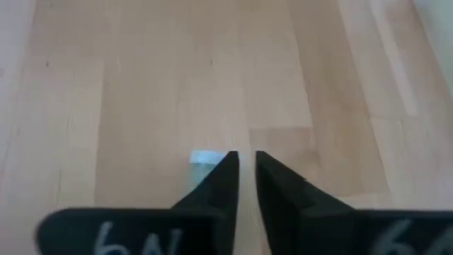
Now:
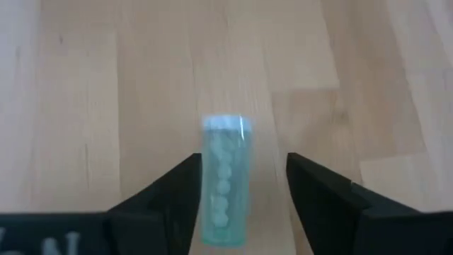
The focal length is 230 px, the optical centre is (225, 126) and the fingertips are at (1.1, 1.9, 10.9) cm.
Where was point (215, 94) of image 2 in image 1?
[196, 130]
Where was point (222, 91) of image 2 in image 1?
[203, 127]
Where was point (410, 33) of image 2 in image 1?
[373, 81]
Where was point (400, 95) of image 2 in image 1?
[365, 137]
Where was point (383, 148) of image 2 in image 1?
[350, 186]
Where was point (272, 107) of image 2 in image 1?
[250, 143]
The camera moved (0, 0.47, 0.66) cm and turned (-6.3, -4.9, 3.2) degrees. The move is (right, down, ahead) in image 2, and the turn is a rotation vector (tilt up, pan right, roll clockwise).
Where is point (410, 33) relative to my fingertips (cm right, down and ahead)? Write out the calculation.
In image 1: (373, 81)
Lens distortion: small
Without the rotation = (373, 81) rotated by (6.3, 4.9, -3.2) degrees = (404, 41)
Parallax in y = 41 - 33 = 8 px, too small to triangulate
Depth by eye ~ 15.9 cm
Right of the camera ~ 13.0 cm
Down from the camera ~ -6.5 cm
From the fingertips = (right, down, depth) - fingertips = (13.0, -6.5, 15.9) - (1.1, 1.9, 10.9) = (11.9, -8.4, 5.0) cm
Between the fingers? no
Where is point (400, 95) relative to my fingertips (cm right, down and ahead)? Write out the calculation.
In image 1: (365, 137)
Lens distortion: small
Without the rotation = (365, 137) rotated by (6.3, 4.9, -3.2) degrees = (394, 103)
Parallax in y = 103 - 95 = 8 px, too small to triangulate
Depth by eye ~ 14.9 cm
Right of the camera ~ 11.5 cm
Down from the camera ~ -2.1 cm
From the fingertips = (right, down, depth) - fingertips = (11.5, -2.1, 14.9) - (1.1, 1.9, 10.9) = (10.4, -4.0, 4.0) cm
Between the fingers? no
